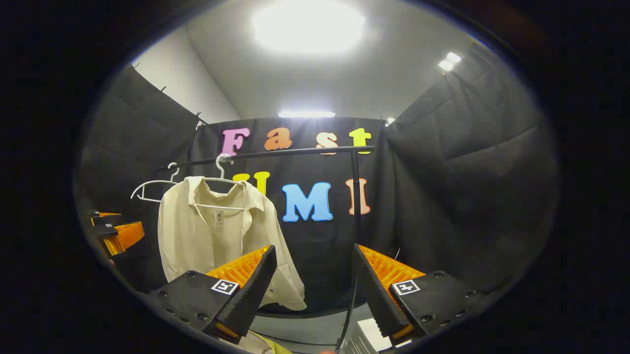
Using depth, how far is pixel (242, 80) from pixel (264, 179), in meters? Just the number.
2.215
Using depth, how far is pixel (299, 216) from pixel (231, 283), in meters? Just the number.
1.005
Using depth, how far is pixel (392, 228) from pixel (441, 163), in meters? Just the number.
0.636
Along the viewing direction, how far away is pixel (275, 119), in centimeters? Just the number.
127.3
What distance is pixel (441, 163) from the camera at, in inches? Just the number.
25.2
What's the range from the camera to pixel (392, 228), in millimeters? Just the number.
1016
